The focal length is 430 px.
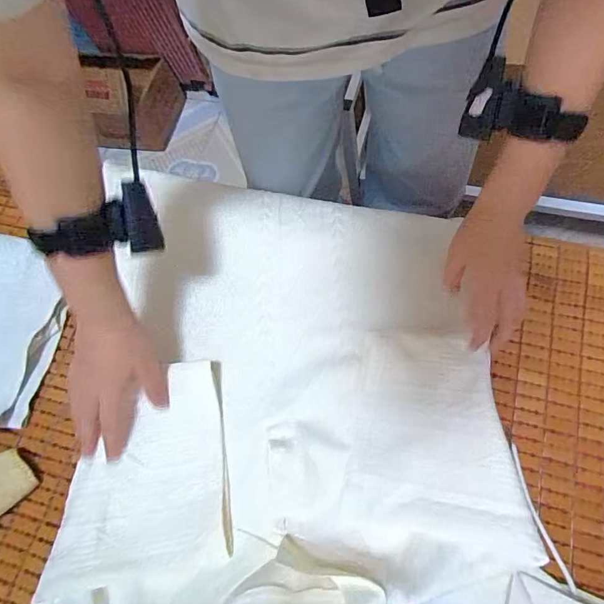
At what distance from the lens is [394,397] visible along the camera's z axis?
0.445 m

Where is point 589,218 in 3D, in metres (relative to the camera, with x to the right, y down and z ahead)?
(0.782, -0.228, 1.048)

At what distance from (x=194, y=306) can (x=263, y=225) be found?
5.11 inches

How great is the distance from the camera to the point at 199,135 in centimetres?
130.3

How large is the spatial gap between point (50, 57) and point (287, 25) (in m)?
0.198

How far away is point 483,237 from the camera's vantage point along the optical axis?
38.5 centimetres

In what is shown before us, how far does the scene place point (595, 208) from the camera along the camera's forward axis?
40.16 inches

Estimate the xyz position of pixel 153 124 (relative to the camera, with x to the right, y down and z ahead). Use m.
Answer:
(-0.417, -0.517, 1.273)

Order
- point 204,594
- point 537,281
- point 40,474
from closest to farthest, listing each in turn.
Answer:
point 204,594 → point 537,281 → point 40,474

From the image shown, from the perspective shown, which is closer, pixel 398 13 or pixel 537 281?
pixel 398 13

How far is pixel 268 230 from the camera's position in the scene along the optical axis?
0.551m

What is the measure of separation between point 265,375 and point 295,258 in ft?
0.474

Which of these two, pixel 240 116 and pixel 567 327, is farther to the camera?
pixel 240 116

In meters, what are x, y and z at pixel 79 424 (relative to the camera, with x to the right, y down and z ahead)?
(-0.218, 0.120, 0.480)

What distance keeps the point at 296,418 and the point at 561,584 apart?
0.926 feet

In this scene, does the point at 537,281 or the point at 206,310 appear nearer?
the point at 537,281

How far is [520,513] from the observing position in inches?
14.72

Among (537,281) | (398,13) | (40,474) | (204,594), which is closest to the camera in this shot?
(398,13)

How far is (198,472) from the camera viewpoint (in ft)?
1.546

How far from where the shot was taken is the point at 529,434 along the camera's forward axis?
0.424 meters

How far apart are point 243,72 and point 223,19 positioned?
0.168 feet

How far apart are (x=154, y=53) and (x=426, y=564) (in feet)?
4.293

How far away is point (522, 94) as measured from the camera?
1.073 feet
